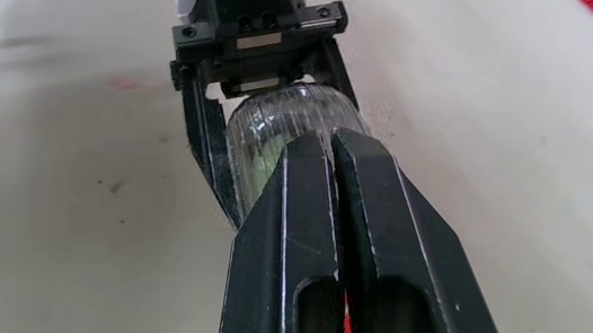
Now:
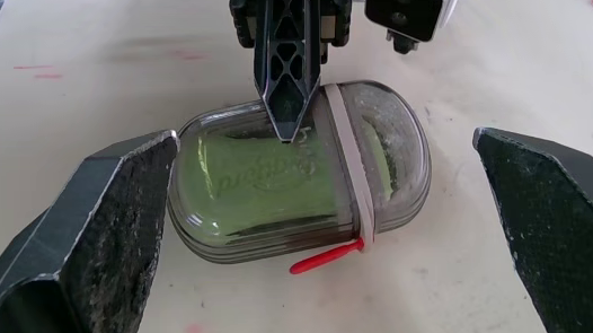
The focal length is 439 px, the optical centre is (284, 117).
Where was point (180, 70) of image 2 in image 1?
[115, 103]
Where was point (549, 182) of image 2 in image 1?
on the gripper
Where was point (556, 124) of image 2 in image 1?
[502, 132]
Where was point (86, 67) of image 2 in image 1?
[19, 108]
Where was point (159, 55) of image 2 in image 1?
[94, 87]
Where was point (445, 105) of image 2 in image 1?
[387, 120]
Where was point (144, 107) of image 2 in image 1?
[77, 151]
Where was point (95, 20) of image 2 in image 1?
[29, 50]
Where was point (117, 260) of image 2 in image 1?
on the gripper
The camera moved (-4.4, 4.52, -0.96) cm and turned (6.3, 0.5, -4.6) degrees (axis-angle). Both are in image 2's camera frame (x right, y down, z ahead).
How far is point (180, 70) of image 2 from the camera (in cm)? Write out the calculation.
Match in image 1: (115, 103)
Lens distortion: small
Without the rotation = (115, 103) rotated by (-6.3, -0.5, 4.6) degrees = (110, 138)
Disparity in x = 110 − 180 = -70 px
Pixels from centre = 110 − 284 = -174 px
Depth = (focal length × move right − pixels from centre × move ahead) ÷ disparity = (439 × (-4.4) − (-174) × (-0.96)) ÷ (-70) = (-1931.6 − 167.04) ÷ (-70) = -2098.64 ÷ (-70) = 30.0 cm
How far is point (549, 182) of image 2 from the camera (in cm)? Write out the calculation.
Match in image 1: it moves with the camera, so can't triangulate
Depth by eye ≈ 7.5 cm
